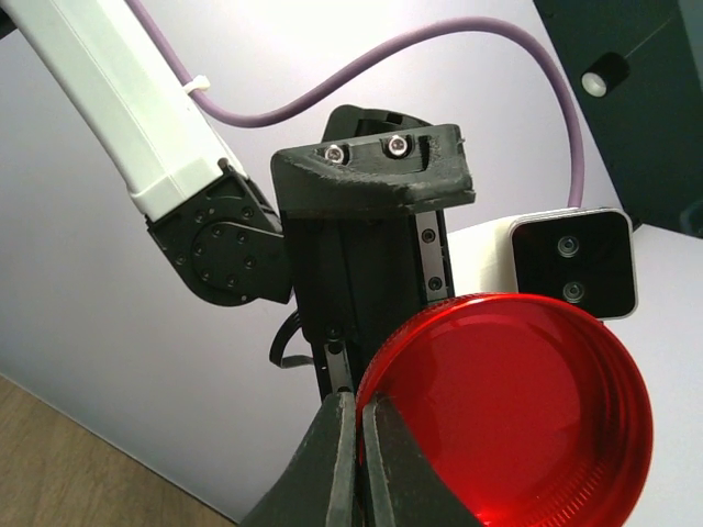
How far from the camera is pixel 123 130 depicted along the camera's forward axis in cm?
23.0

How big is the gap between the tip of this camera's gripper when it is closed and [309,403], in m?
0.732

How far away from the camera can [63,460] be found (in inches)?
21.96

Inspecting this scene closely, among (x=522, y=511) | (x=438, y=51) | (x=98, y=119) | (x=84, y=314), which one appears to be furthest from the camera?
(x=438, y=51)

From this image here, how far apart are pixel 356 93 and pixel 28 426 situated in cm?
66.3

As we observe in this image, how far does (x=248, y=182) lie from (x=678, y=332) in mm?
896

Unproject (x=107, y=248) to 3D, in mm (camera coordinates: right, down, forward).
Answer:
(-348, -21, 611)

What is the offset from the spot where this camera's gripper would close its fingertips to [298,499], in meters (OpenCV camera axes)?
(-0.008, -0.004, -0.041)

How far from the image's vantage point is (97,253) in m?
0.609

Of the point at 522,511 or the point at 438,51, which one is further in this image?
the point at 438,51

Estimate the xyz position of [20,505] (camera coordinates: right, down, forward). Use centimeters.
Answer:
(-36.8, 27.1, 47.6)

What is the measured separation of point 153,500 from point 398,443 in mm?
722

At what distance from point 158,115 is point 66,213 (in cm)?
45.4

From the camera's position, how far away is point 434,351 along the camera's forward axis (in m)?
0.094

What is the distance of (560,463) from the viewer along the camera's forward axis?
99 mm

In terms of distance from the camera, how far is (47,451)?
54.7cm

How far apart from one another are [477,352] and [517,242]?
9.0 cm

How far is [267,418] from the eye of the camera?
0.775m

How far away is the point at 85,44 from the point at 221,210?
115mm

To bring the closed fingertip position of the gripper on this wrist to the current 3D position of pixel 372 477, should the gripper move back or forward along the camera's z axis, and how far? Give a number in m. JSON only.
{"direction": "back", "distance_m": 0.033}

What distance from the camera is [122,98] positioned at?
0.230m

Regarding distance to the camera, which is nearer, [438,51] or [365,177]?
[365,177]

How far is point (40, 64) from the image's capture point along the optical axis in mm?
523

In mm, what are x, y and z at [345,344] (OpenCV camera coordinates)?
(-2, 32, 170)

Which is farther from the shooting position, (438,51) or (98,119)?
(438,51)

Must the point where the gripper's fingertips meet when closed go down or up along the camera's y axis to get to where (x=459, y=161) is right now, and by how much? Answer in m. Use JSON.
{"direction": "up", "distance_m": 0.060}

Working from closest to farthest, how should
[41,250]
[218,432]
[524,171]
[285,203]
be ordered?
[285,203]
[41,250]
[218,432]
[524,171]
